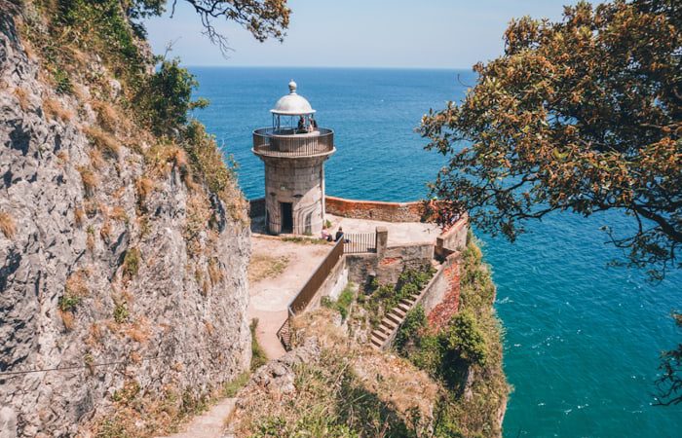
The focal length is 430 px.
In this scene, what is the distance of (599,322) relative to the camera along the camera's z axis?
26.0 m

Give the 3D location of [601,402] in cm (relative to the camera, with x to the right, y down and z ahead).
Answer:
(1254, 884, 2053)

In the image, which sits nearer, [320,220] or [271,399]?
[271,399]

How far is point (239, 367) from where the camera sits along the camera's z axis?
12.7 meters

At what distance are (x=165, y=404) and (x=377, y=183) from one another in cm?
3899

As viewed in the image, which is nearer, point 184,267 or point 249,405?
point 249,405

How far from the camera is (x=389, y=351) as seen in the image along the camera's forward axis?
18.7 m

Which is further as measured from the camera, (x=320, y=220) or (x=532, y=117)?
(x=320, y=220)

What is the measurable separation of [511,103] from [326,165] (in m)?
47.3

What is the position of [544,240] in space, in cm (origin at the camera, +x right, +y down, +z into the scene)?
(1724, 186, 3622)

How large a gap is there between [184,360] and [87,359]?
2874mm

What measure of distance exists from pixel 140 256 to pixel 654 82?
10.2m

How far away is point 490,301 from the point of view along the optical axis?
25000mm

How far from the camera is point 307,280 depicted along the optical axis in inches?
671

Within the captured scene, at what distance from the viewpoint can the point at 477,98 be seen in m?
7.93

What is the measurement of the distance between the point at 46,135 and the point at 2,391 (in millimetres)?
3798

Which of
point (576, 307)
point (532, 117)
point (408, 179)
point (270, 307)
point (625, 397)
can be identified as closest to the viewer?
point (532, 117)

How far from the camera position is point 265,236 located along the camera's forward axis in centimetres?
2322

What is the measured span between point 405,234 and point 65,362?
65.8 ft

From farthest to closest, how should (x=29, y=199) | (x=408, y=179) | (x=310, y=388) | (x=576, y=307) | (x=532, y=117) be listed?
(x=408, y=179), (x=576, y=307), (x=310, y=388), (x=532, y=117), (x=29, y=199)

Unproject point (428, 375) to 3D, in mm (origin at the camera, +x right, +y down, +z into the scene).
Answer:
(3777, 6774, 18484)

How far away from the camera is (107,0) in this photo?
434 inches

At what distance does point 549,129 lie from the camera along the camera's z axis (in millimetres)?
7652
